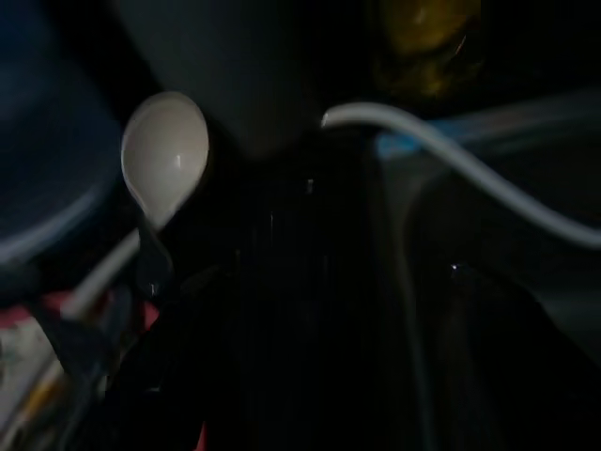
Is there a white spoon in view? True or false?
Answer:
true
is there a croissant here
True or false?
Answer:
false
